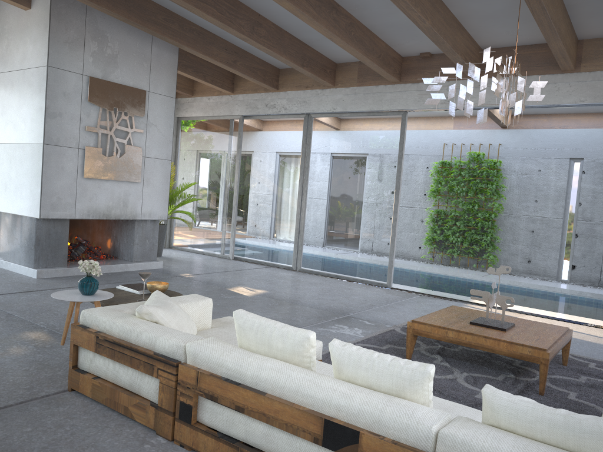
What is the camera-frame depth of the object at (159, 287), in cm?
416.4
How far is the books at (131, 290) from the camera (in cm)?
431.2
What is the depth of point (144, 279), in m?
3.869
